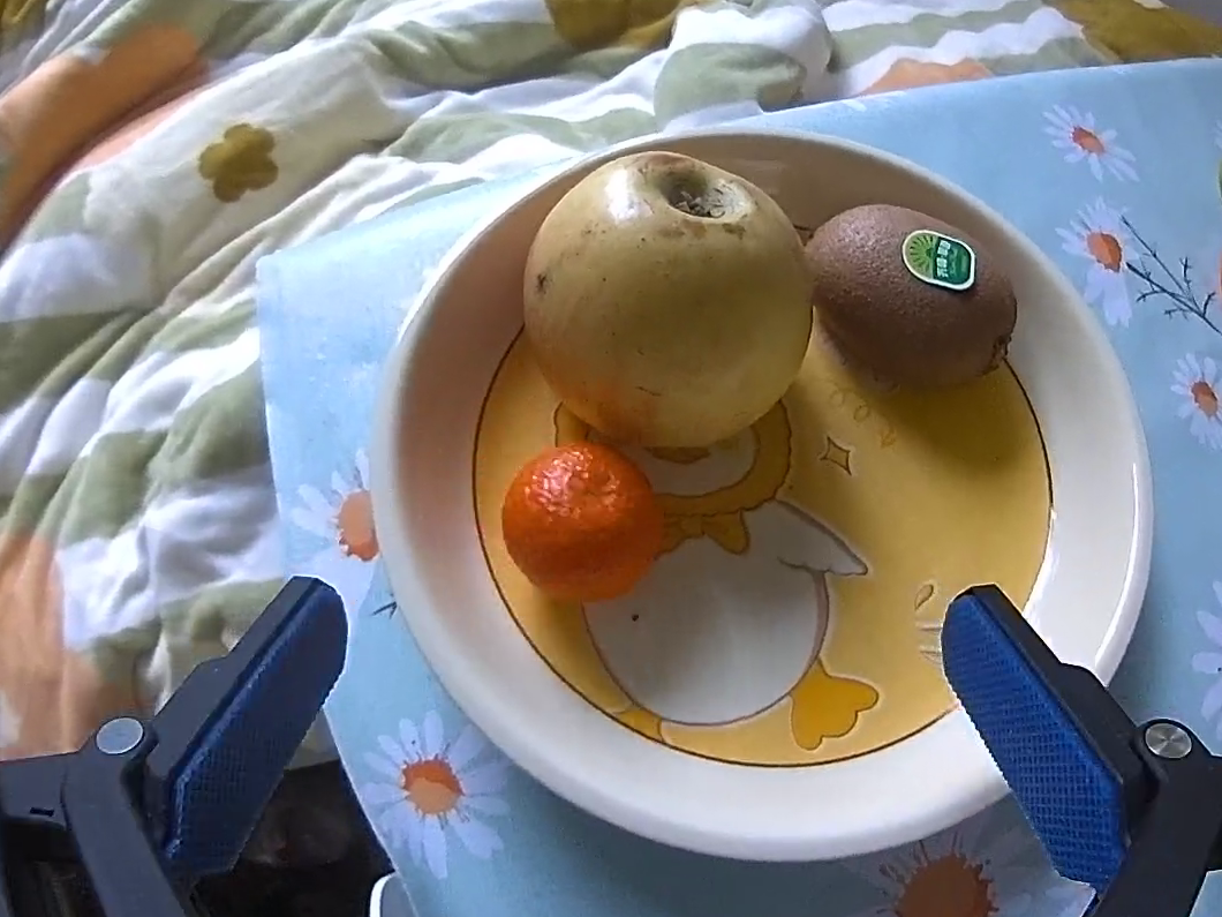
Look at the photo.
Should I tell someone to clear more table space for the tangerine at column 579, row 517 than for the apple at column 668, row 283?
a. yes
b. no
b
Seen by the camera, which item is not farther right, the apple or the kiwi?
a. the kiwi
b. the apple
b
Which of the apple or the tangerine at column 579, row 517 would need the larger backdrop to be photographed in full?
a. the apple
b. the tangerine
a
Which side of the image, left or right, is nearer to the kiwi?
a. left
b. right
b
